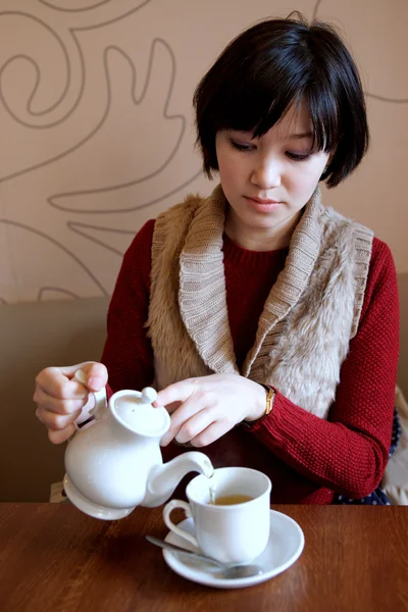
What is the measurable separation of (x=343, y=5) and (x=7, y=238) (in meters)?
0.89

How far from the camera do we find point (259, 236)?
1155mm

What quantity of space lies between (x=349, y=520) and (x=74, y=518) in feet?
1.15

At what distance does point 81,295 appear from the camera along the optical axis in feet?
4.96

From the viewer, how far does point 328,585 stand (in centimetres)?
67

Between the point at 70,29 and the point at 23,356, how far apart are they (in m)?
0.74

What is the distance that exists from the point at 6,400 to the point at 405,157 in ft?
3.54

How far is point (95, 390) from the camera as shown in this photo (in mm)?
747

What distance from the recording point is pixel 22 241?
1.49 meters

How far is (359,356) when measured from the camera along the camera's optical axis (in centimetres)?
108

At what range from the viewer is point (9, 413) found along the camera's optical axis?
1.56m

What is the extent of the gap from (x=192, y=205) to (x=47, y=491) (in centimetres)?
86

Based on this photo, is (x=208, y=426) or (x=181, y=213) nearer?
(x=208, y=426)

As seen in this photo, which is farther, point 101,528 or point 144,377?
point 144,377

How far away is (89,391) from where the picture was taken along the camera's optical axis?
0.77 m

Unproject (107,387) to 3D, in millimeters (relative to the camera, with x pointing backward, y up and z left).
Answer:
(-967, -123, 146)

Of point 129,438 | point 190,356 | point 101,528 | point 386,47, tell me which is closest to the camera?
point 129,438

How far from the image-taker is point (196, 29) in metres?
1.35

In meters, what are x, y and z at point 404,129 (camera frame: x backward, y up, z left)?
(-1.38, 0.38, -0.43)

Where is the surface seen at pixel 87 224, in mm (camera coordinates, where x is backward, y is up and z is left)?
(-1470, 186, 268)

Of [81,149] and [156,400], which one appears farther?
[81,149]

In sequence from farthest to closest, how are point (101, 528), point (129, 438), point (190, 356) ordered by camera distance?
1. point (190, 356)
2. point (101, 528)
3. point (129, 438)

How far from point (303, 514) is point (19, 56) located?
111 centimetres
